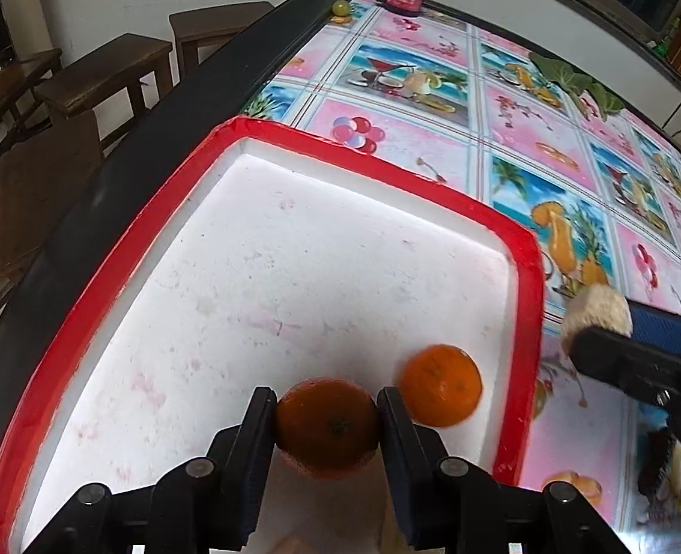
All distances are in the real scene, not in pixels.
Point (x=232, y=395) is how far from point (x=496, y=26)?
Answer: about 70.0 cm
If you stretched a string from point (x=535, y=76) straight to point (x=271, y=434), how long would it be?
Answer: about 55.6 cm
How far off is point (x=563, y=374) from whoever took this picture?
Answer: about 19.4 cm
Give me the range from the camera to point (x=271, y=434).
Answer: about 10.4 cm
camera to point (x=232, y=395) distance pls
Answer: about 15.4 cm
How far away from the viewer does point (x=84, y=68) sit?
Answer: about 73.7 cm
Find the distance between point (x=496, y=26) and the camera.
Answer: about 50.9 cm
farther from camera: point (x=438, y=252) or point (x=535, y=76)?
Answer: point (x=535, y=76)
